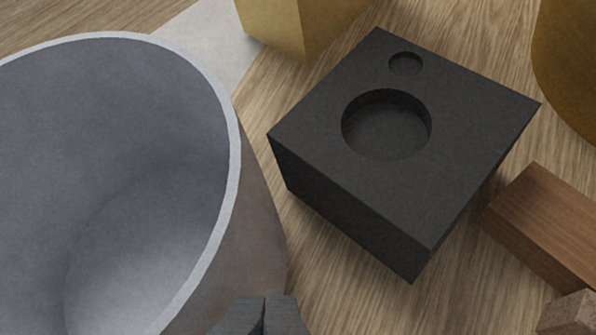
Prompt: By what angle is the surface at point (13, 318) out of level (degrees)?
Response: ~88 deg

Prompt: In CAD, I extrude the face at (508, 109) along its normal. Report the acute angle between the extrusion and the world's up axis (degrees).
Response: ~0 deg

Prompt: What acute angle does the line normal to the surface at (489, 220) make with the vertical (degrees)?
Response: ~90 deg

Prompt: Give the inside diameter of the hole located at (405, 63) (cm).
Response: ~1.9 cm

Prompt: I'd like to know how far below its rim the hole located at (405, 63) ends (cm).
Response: ~0.5 cm

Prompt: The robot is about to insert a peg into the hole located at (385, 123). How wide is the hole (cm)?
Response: ~4.7 cm

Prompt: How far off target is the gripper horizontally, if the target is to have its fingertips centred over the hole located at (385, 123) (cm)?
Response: ~11.3 cm

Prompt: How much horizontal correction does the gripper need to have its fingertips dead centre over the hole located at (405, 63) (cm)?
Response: ~15.6 cm

